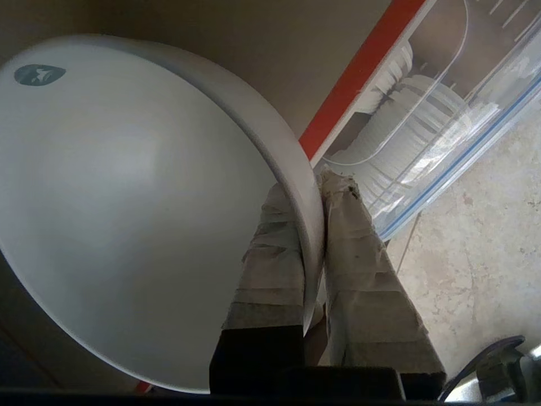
Point (469, 181) is less than 0.8 m from camera, true?
yes
Taking depth into account, what's the distance between point (42, 363) and point (469, 181)?
Roughly 0.630 m in a straight line.
If I'm looking through this camera, how far away is point (349, 39)?
It's 0.136 m away.
